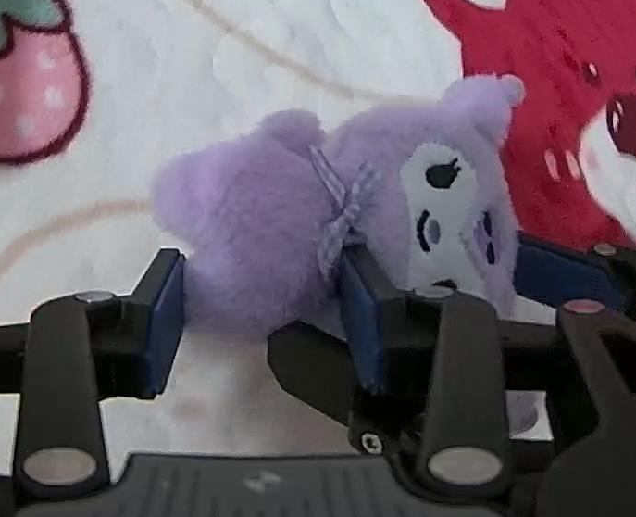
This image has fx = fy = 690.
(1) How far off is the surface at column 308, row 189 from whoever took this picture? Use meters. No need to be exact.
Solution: roughly 0.15 m
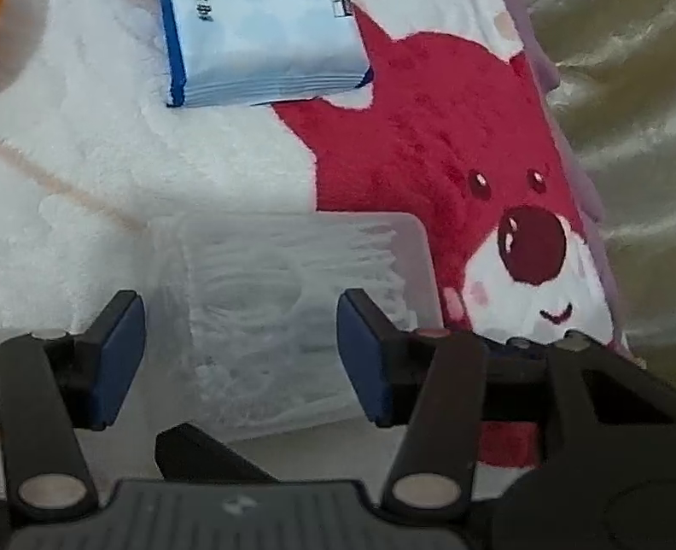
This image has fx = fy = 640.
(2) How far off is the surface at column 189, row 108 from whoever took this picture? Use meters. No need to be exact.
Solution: roughly 0.19 m
